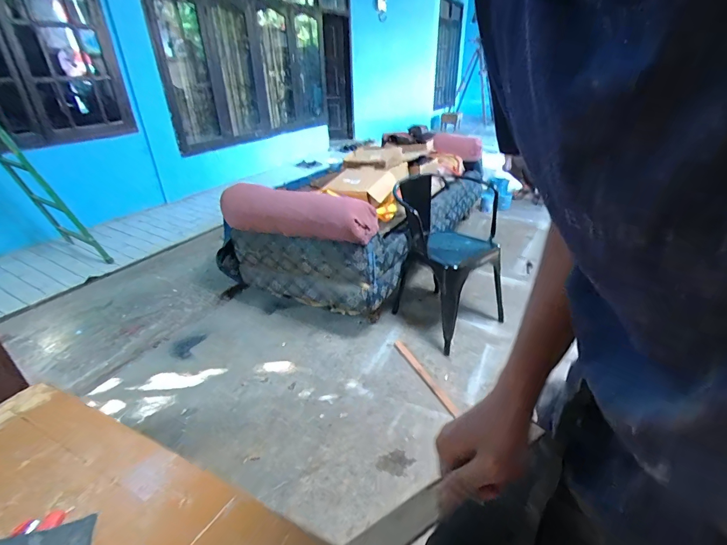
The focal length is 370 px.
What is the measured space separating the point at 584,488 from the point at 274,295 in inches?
74.09

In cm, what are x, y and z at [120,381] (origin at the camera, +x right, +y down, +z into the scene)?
(-104.4, 46.7, 157.1)

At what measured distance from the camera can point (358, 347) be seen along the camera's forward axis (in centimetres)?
173.8

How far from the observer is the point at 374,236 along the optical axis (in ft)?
5.108

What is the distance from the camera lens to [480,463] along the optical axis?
0.314 metres

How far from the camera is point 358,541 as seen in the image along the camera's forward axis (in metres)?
0.293

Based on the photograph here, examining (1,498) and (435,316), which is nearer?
(1,498)

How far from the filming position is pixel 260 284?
2.011m

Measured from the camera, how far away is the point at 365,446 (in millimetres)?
1282

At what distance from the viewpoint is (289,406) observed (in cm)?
146.2

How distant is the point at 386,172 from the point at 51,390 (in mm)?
1540

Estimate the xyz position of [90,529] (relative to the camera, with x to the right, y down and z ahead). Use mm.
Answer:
(-240, 226, 321)

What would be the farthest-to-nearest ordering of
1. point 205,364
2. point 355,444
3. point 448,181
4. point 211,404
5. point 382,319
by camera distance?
point 448,181 > point 382,319 > point 205,364 > point 211,404 > point 355,444

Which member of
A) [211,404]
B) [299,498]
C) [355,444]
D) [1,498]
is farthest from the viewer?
[211,404]

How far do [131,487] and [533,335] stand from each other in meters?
0.426

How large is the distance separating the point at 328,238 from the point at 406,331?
2.146 feet

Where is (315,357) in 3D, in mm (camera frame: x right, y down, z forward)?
(-222, 396, 1704)

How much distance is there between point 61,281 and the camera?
2.293m

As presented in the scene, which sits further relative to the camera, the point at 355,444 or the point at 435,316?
the point at 435,316

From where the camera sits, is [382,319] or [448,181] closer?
[382,319]

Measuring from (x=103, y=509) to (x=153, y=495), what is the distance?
0.041m

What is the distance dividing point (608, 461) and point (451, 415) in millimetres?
1141

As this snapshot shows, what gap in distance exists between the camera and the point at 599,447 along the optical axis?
1.038ft
